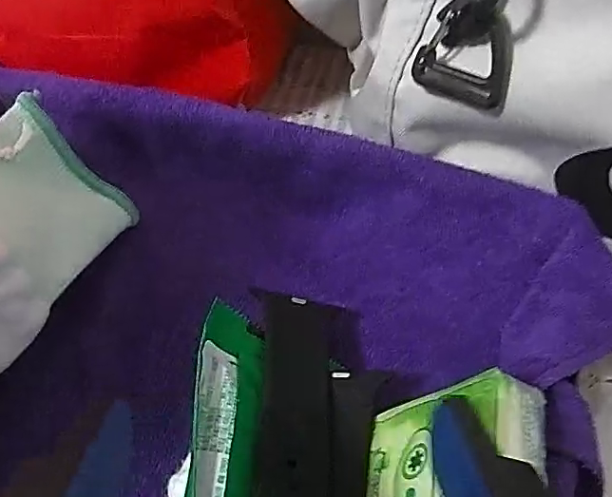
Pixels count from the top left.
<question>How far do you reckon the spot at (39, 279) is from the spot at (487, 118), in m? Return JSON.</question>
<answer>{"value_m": 0.164}</answer>
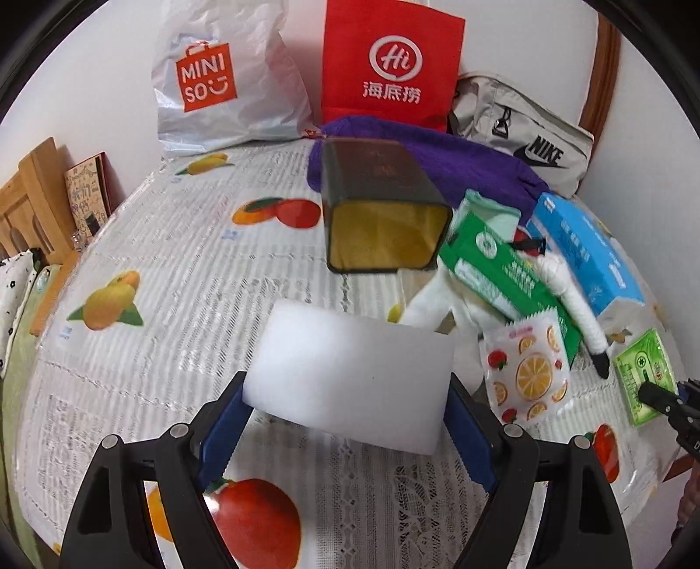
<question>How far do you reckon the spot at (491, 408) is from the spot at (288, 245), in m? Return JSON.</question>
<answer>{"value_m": 0.181}</answer>
